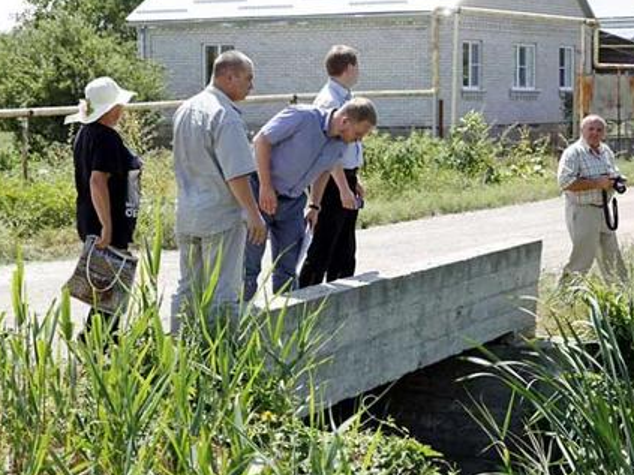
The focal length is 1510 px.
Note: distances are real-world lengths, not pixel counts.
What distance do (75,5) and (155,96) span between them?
2411 cm

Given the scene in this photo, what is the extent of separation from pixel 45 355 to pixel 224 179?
8.23 ft

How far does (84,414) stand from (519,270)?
5.79 meters

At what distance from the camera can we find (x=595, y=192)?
421 inches

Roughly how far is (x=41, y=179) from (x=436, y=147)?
7184mm

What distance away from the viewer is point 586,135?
10.6 m

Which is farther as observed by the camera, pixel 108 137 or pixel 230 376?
pixel 108 137

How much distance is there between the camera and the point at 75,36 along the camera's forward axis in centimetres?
3001

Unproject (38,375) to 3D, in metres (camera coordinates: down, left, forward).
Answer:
(0.48, 0.96, 5.24)

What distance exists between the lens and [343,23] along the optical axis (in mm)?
36266

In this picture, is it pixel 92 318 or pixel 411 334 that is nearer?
pixel 92 318

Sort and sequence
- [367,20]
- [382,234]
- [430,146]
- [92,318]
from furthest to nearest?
[367,20]
[430,146]
[382,234]
[92,318]

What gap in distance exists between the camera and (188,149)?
7612 millimetres

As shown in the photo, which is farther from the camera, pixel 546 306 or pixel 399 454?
pixel 546 306

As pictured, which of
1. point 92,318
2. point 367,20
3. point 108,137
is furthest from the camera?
point 367,20

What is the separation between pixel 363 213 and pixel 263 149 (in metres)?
9.78

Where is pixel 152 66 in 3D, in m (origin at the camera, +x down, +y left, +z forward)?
(-3.83, 3.70, 33.94)

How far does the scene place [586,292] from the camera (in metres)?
8.09

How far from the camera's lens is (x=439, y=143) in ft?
75.4

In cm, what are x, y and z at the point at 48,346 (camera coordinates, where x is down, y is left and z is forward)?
(38, 93, 527)

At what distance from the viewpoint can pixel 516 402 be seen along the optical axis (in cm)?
990

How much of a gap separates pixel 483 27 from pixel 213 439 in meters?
32.7

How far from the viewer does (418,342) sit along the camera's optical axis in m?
9.31
